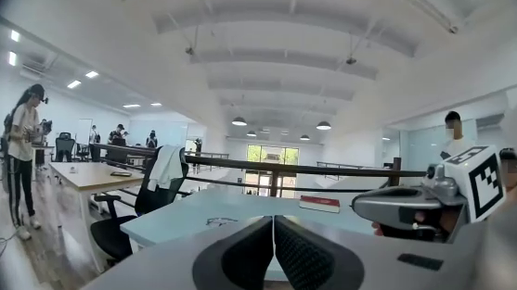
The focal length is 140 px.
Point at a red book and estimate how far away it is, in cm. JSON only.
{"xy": [327, 205], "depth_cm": 89.1}
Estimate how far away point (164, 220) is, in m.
0.505
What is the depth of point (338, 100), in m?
5.214
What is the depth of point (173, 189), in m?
1.003
